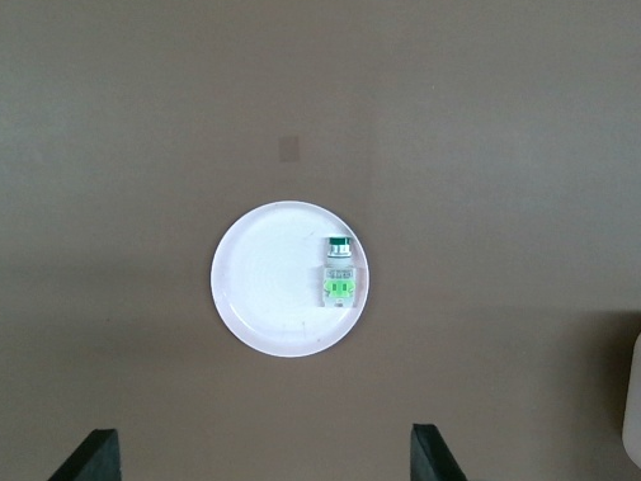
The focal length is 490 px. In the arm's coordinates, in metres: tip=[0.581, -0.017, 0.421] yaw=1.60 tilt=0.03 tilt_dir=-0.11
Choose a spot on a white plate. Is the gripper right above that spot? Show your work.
White plate: at (272, 254)
Where the gripper would land: (292, 262)
Gap right in the image ≈ -0.024 m
Gap up in the image ≈ 0.010 m
Image right, in the arm's axes = (cos(yaw), sin(yaw)) = (cos(1.60), sin(1.60)) = (-0.029, 1.000)
Image up, in the arm's axes = (-sin(yaw), cos(yaw)) = (-1.000, -0.029)
Move = gap right * image right + gap up * image up = -0.024 * (-0.029, 1.000) + 0.010 * (-1.000, -0.029) = (-0.009, -0.024) m
Target = tip + move = (0.581, -0.017) + (-0.009, -0.024) = (0.572, -0.041) m
Length of the move = sqrt((-0.009)^2 + (-0.024)^2) = 0.026 m
Lined up (within 0.02 m)? 0.026 >= 0.02, so no
